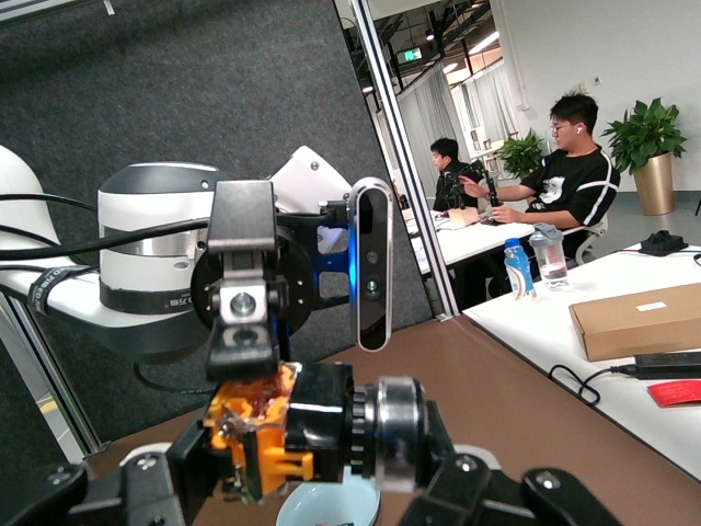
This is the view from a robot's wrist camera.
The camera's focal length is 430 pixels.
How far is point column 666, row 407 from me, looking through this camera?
The depth is 72cm.
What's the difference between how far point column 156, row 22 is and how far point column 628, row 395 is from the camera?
The gap is 43cm.
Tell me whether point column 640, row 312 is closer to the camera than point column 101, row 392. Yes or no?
Yes.
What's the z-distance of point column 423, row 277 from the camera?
I'd say 141cm.
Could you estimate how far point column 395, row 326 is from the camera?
140cm.
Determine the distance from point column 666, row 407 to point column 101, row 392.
I'd say 142cm.
